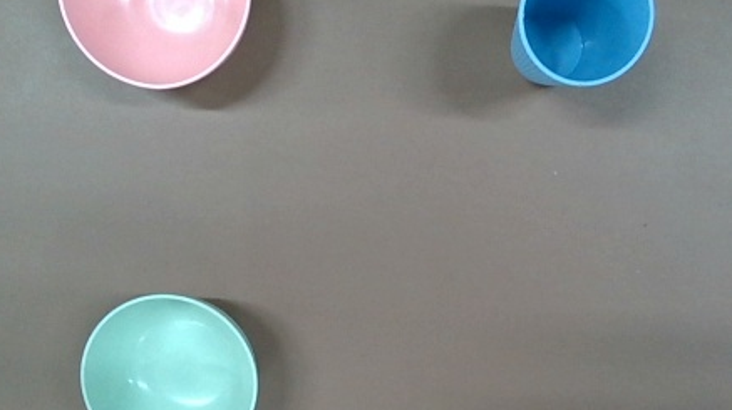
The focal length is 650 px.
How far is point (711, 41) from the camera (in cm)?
49.5
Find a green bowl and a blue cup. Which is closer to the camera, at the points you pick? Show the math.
Green bowl: at (170, 370), depth ≈ 53.5 cm
Blue cup: at (587, 10), depth ≈ 46.0 cm
Depths: 46.0 < 53.5
Answer: blue cup
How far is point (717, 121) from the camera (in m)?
0.504
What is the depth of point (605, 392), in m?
0.538
